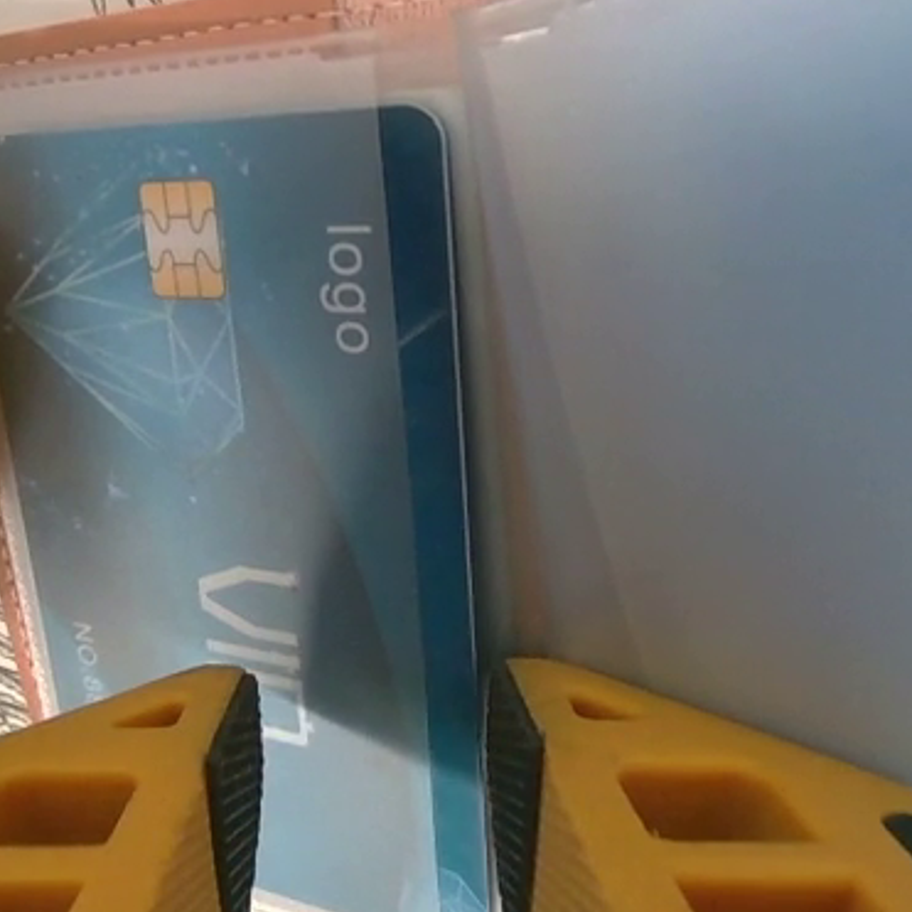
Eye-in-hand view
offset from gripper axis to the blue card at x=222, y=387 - Left by 1.5 centimetres, up by 2.8 centimetres.
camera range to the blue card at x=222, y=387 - 9.3 centimetres.
